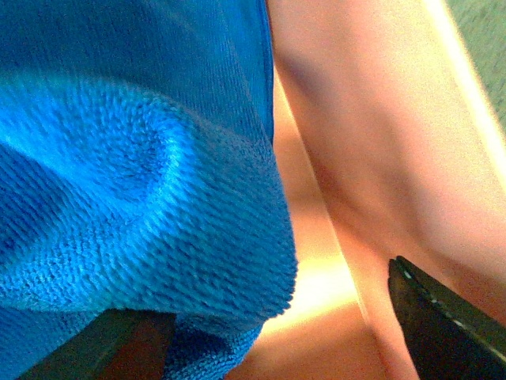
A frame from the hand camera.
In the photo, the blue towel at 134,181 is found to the left of the gripper.
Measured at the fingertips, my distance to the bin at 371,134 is 0.053 metres.
